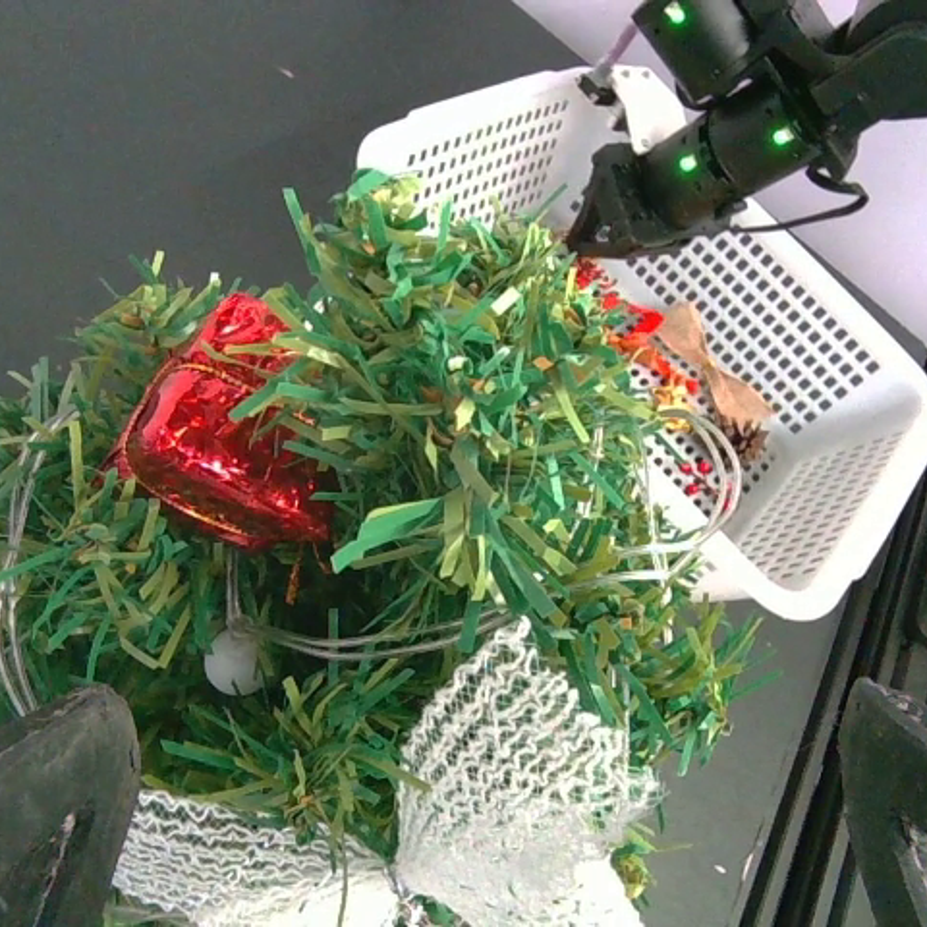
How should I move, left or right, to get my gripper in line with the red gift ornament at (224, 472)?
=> From the hand's current position, the red gift ornament at (224, 472) is to the left.
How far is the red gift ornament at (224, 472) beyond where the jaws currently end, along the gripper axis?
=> The remaining forward travel before the fingers are even with the red gift ornament at (224, 472) is 3.8 centimeters.
